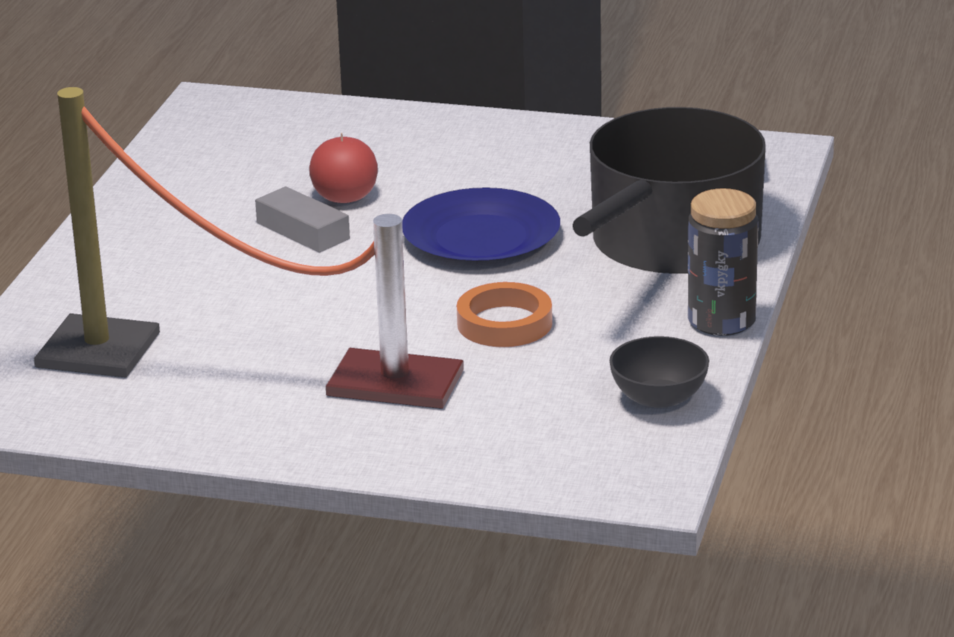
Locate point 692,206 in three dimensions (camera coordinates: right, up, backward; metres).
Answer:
(0.228, 0.118, -2.984)

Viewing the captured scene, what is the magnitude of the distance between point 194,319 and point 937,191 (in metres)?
2.511

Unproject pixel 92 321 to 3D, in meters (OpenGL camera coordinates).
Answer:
(-0.411, -0.004, -3.007)

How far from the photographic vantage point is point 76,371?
299.8cm

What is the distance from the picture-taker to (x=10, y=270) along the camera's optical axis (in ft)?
16.815

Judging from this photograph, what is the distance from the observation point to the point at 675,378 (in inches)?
115.67

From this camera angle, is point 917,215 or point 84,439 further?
point 917,215

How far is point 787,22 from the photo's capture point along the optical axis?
19.748 feet

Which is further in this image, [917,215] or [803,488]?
[917,215]

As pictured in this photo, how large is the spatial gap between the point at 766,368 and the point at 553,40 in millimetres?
693

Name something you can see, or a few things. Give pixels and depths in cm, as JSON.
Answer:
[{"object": "jar", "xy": [722, 262], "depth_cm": 297.9}, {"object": "pot", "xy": [665, 156], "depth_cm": 329.7}]

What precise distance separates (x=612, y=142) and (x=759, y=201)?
0.636ft

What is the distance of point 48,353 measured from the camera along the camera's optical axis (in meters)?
3.008

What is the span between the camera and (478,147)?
3458mm

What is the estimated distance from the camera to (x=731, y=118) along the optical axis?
324.6cm

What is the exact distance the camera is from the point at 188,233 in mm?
3278

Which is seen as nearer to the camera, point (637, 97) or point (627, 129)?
point (627, 129)

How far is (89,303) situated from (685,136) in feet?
2.439
